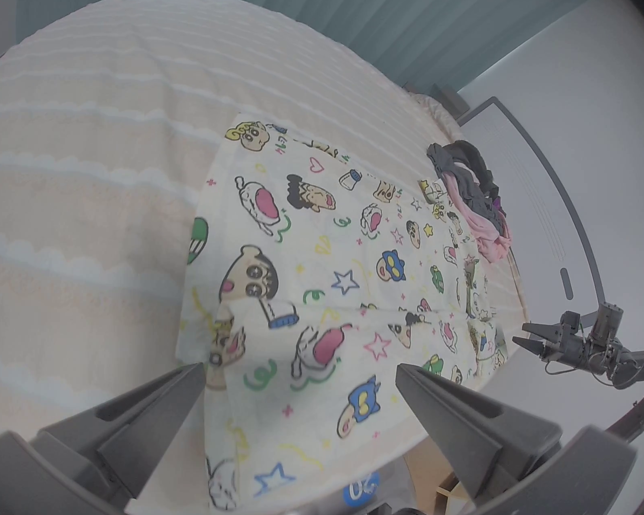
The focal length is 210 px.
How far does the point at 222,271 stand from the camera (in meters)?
0.13

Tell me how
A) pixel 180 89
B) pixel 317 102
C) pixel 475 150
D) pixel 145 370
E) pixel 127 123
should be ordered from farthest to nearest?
pixel 475 150 → pixel 317 102 → pixel 180 89 → pixel 127 123 → pixel 145 370

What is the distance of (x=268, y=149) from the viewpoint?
209mm

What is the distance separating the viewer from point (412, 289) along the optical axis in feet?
0.86

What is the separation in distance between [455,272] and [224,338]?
37.8cm

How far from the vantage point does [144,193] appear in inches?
4.72

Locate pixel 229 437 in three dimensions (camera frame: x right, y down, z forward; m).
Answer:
(-0.049, 0.100, 0.085)

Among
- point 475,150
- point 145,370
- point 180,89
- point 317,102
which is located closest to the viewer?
point 145,370

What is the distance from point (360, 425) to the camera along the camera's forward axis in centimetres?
13.8

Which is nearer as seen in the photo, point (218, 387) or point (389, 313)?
point (218, 387)

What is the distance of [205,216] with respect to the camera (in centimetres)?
14.3

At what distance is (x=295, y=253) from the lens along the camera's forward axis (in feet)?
0.58

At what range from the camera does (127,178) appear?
115 millimetres

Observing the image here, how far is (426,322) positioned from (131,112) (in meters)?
0.40

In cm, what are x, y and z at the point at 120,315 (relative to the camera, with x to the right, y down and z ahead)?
(-11.8, 3.3, 8.7)

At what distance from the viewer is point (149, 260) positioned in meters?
0.11

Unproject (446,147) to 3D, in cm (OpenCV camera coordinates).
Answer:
(47.4, -41.0, 68.1)

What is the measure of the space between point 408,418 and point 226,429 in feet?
0.63

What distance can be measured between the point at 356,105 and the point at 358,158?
224 millimetres

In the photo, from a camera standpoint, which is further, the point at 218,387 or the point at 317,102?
the point at 317,102

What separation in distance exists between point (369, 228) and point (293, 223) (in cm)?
10.6

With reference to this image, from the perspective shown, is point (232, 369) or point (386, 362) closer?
point (232, 369)

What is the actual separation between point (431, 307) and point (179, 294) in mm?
297
